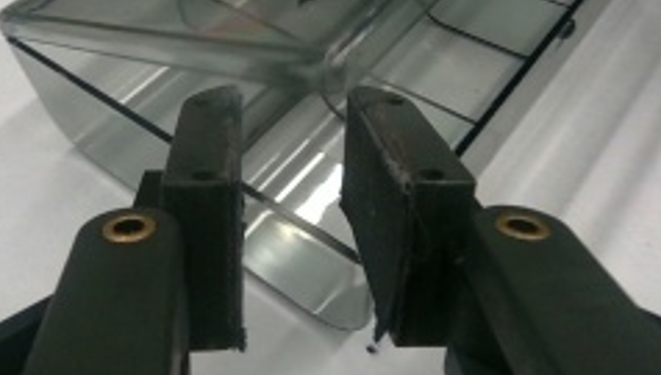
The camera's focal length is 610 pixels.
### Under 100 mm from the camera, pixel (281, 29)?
No

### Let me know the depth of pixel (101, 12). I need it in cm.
18.0 cm

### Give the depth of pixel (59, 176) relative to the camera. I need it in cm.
18.5 cm

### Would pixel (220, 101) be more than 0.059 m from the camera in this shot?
Yes

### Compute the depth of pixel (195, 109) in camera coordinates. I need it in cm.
10.2 cm

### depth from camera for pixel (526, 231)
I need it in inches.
3.2 in

